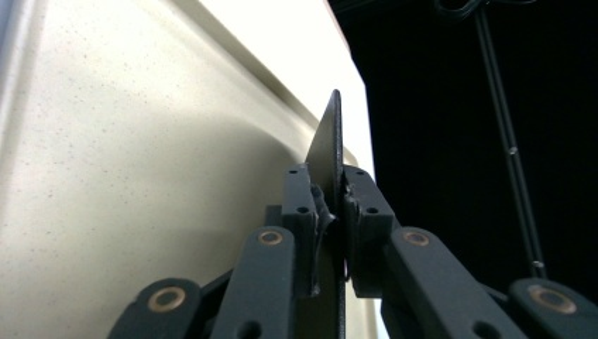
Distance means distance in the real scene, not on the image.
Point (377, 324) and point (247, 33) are 35.4 cm apart.
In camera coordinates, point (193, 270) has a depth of 14.0 cm.
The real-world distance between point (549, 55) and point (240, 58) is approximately 132.9 cm.
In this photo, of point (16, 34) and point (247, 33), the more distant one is point (247, 33).
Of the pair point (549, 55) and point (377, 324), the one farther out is point (549, 55).
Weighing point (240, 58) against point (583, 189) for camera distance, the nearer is point (240, 58).
